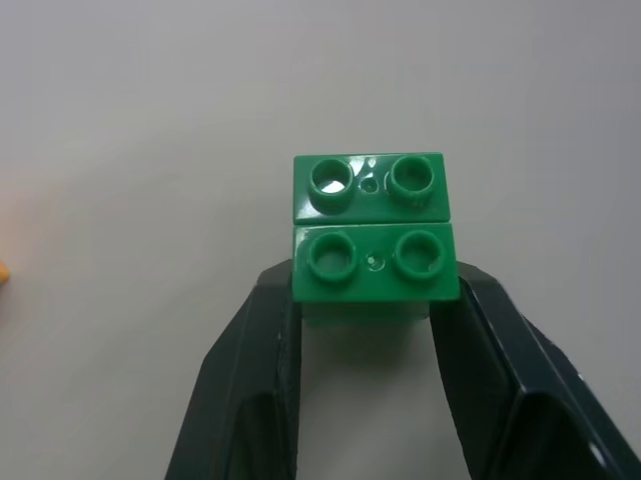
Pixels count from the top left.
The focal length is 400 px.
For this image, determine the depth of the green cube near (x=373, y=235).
80 mm

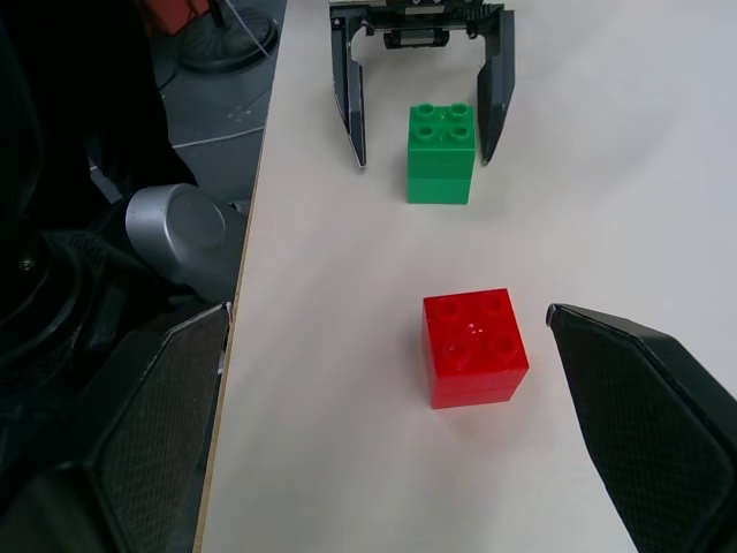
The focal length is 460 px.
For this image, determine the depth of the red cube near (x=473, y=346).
147 mm

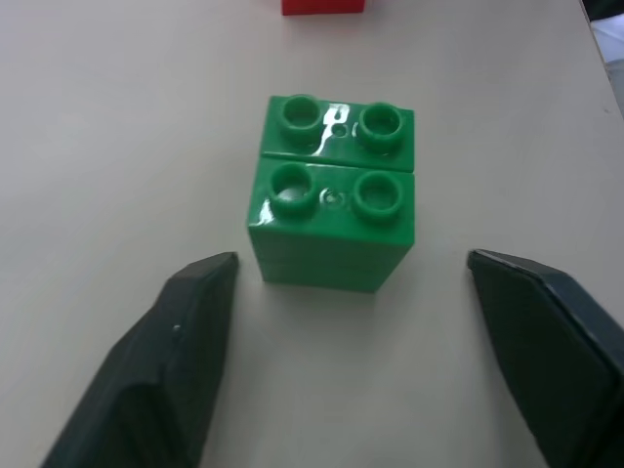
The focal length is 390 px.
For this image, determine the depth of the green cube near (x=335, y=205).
76 mm

